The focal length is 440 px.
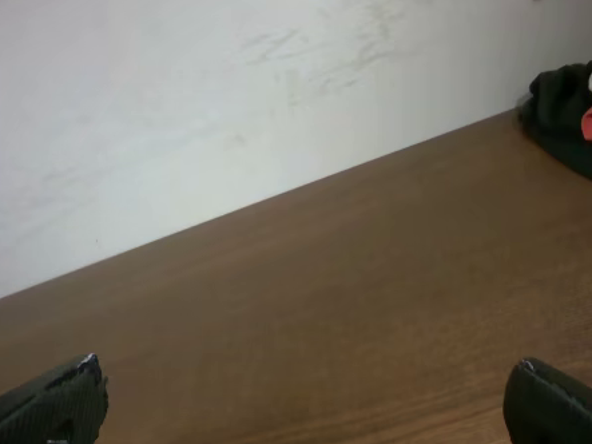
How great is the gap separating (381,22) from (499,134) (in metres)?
0.207

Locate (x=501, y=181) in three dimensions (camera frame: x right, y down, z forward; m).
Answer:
(0.220, -0.044, 0.457)

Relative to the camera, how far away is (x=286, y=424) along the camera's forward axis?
0.984ft

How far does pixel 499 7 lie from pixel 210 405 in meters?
0.564

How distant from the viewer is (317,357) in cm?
34.1

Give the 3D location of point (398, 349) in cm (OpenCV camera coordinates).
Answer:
(7.6, 9.4, 31.8)

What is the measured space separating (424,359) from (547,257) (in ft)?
0.444

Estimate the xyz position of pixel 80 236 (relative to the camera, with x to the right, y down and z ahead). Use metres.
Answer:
(-0.322, 0.021, 0.654)

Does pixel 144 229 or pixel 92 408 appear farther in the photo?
pixel 144 229

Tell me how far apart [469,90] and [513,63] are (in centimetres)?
6.6

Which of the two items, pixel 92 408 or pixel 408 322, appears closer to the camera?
pixel 92 408

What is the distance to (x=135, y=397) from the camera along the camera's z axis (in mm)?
381

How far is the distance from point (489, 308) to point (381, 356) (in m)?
0.088

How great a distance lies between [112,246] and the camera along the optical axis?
2.183 feet

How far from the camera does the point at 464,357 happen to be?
291 mm

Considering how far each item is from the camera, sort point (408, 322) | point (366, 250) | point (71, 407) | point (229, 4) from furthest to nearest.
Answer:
point (229, 4) > point (366, 250) > point (408, 322) > point (71, 407)

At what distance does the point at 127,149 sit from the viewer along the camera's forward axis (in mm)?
598

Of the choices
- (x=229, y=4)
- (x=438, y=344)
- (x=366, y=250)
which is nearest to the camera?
(x=438, y=344)

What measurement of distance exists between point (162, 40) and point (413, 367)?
47.4 cm

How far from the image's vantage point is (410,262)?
39.7 centimetres

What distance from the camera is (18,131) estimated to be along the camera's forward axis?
0.581 metres

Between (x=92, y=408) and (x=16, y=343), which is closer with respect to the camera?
(x=92, y=408)

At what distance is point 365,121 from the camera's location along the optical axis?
596mm
